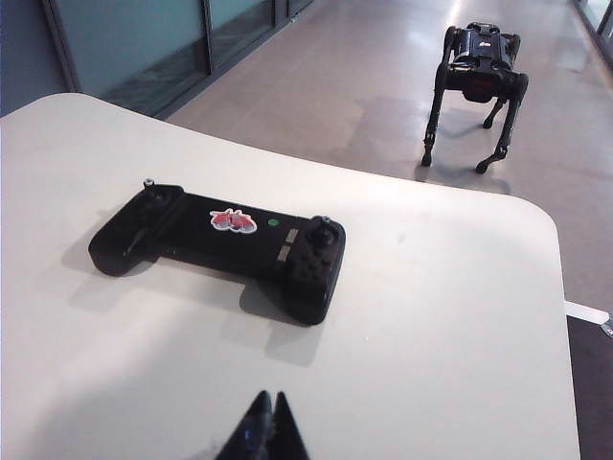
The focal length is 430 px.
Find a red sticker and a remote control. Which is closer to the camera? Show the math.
Red sticker: at (228, 219), depth ≈ 42.3 cm
Remote control: at (292, 251), depth ≈ 38.3 cm
Compare the depths: 38.3 < 42.3
Answer: remote control
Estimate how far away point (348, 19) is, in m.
3.334
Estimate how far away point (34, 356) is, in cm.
33.4
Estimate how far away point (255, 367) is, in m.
0.338
